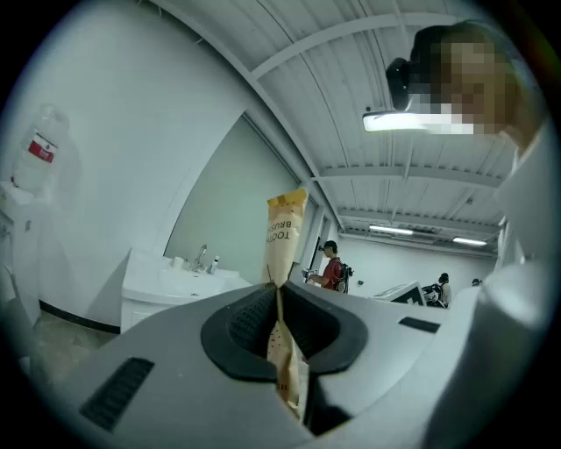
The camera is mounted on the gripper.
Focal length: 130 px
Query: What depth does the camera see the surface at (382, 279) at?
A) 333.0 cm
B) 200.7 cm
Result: A
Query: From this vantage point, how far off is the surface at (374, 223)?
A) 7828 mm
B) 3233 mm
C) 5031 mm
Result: B
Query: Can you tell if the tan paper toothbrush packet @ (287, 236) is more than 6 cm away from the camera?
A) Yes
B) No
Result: A
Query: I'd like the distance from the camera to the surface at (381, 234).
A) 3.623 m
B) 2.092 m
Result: A
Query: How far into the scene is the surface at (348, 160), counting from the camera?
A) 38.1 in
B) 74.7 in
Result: B
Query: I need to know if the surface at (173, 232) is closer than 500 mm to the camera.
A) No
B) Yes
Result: A
